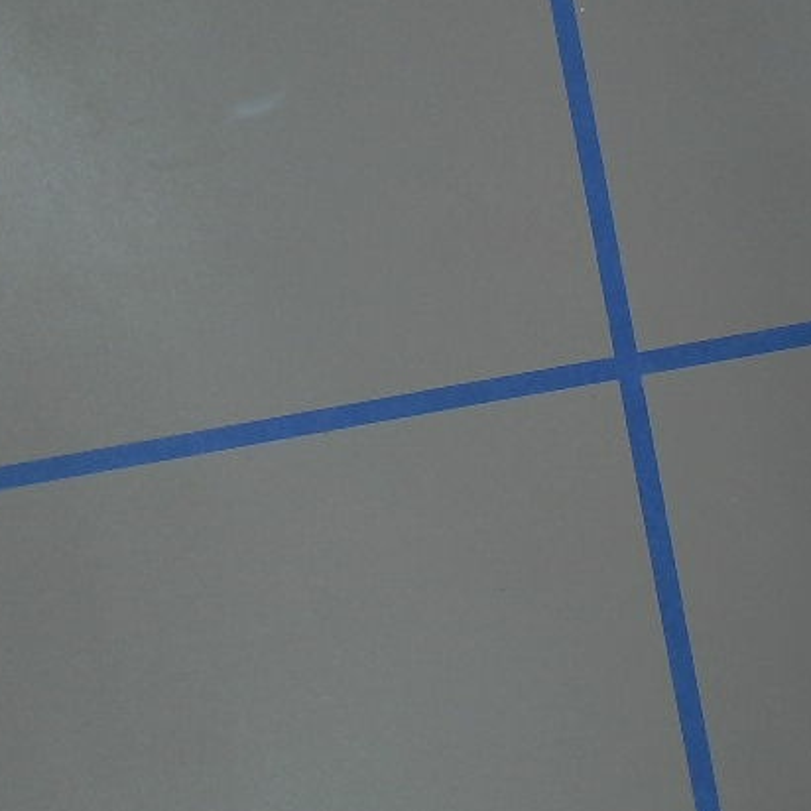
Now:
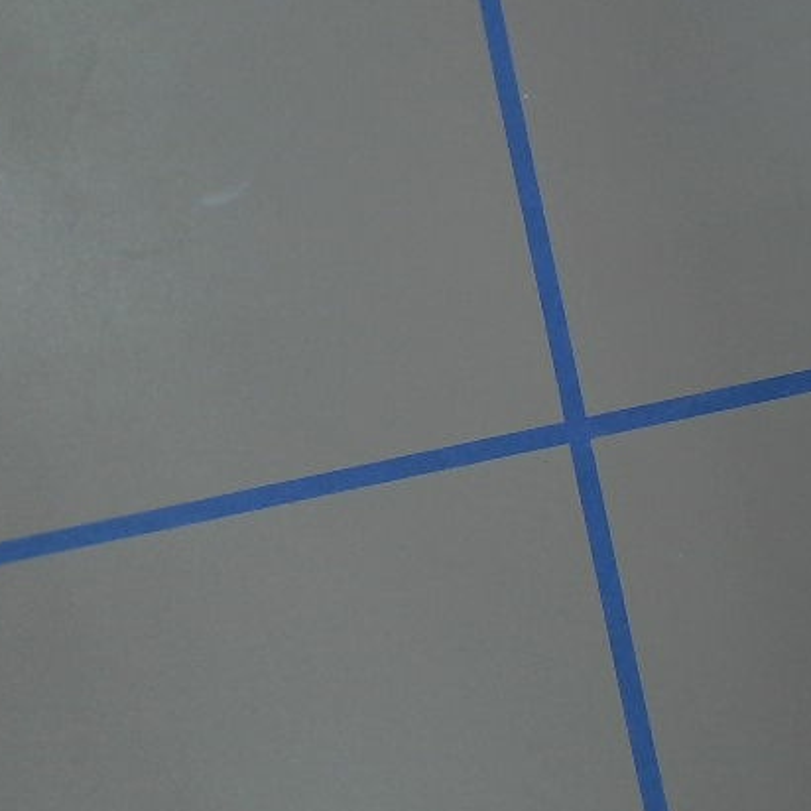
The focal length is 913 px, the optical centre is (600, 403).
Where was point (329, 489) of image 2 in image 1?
[365, 419]
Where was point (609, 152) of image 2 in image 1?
[669, 72]
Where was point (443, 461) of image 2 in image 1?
[486, 394]
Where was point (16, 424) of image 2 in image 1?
[35, 341]
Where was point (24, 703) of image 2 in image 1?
[40, 633]
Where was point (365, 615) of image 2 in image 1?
[399, 552]
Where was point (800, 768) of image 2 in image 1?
out of view
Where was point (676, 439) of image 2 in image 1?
[731, 379]
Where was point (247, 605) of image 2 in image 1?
[275, 538]
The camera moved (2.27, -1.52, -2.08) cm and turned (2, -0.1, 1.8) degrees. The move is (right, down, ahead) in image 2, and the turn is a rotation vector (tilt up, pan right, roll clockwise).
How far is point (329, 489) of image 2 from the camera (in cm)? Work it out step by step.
In image 1: (365, 419)
Lens distortion: small
With the camera's turn undone = (365, 419) rotated by (-2, 0.1, -1.8) degrees = (367, 458)
Parallax in x = 367 - 329 = 38 px
Pixels from centre = 367 - 600 = -233 px
Depth = (focal length * move right - pixels from centre * move ahead) / parallax = (913 * 2.27 - (-233) * (-2.08)) / 38 = (2072.51 - 484.64) / 38 = 1587.87 / 38 = 41.8 cm
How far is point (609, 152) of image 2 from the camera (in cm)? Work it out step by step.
In image 1: (669, 72)
Lens distortion: small
With the camera's turn undone = (669, 72) rotated by (-2, 0.1, -1.8) degrees = (660, 106)
Parallax in x = 660 - 609 = 51 px
Pixels from centre = 660 - 600 = 60 px
Depth = (focal length * move right - pixels from centre * move ahead) / parallax = (913 * 2.27 - 60 * (-2.08)) / 51 = (2072.51 - (-124.8)) / 51 = 2197.31 / 51 = 43.1 cm
